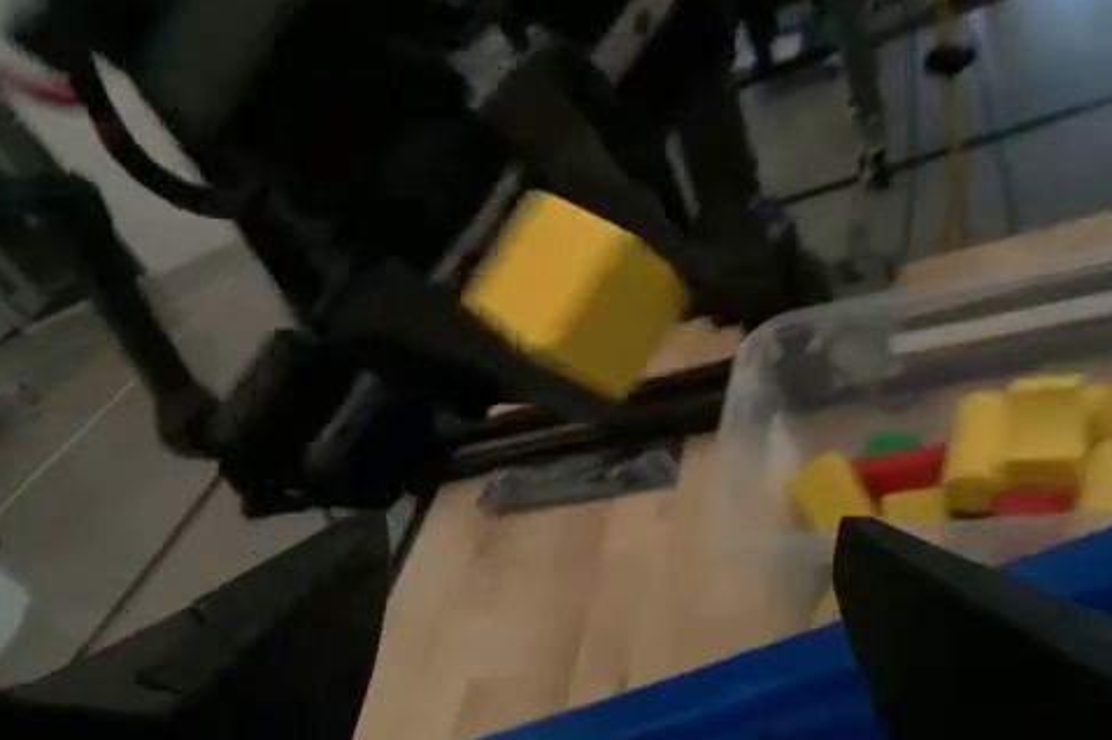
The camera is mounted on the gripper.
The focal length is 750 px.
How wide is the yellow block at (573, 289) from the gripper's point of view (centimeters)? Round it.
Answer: 3
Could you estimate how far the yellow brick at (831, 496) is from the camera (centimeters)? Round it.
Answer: 43
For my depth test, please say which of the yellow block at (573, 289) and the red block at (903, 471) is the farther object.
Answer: red block
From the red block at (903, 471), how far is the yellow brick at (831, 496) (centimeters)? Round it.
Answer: 4
